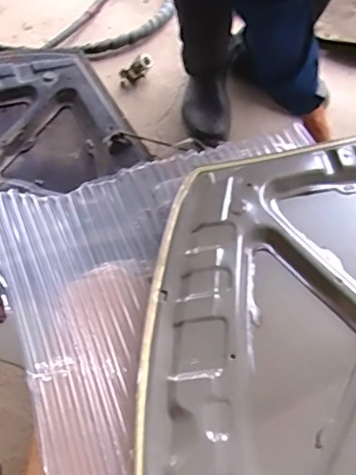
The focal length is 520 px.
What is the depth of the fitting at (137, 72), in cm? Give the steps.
Endpoints: (120, 84), (151, 58)
Physical size ≈ 10.3 cm
Size in pixels = √((151 - 120)² + (84 - 58)²) = 40 px
Depth = focal length × physical size / size in pixels = 520 × 10.3 / 40 = 133.9 cm
